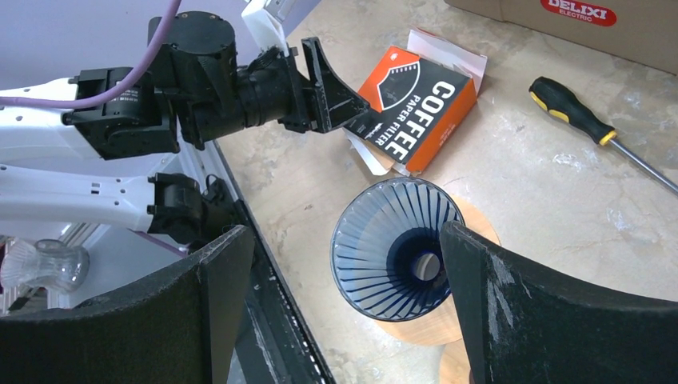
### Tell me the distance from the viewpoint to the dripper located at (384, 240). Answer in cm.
The dripper located at (384, 240) sits about 27.9 centimetres away.

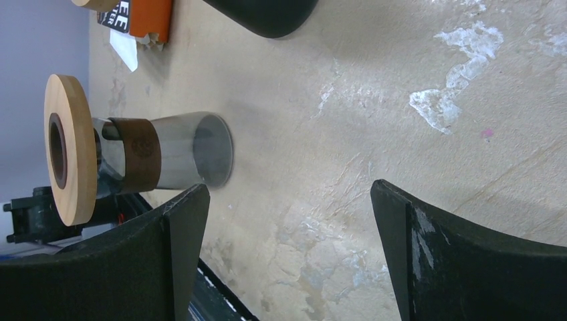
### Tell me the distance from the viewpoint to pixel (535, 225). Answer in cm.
Pixel (535, 225) sits about 14.3 centimetres away.

